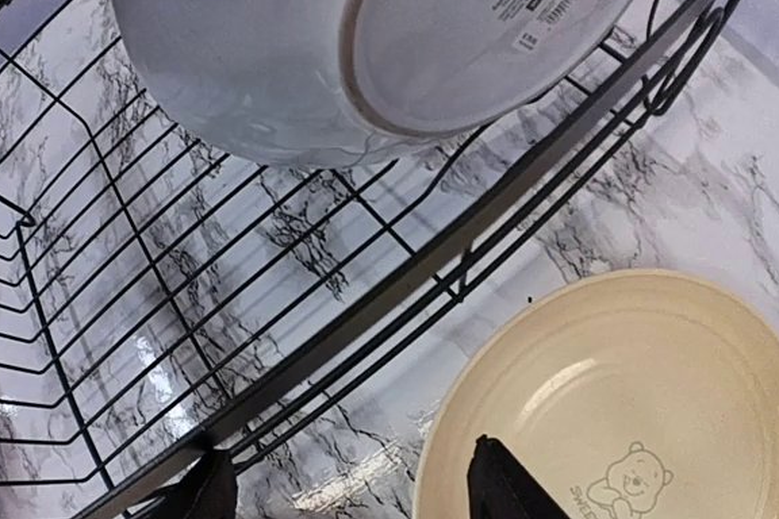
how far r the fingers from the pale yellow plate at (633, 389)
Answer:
162mm
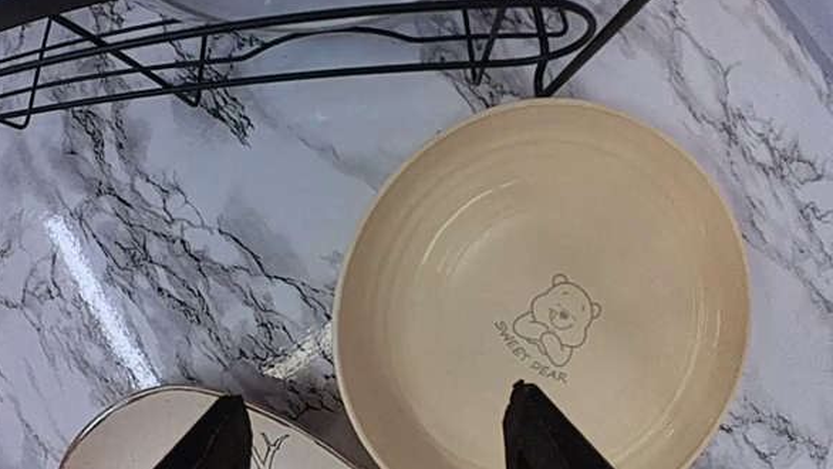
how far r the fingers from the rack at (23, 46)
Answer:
339mm
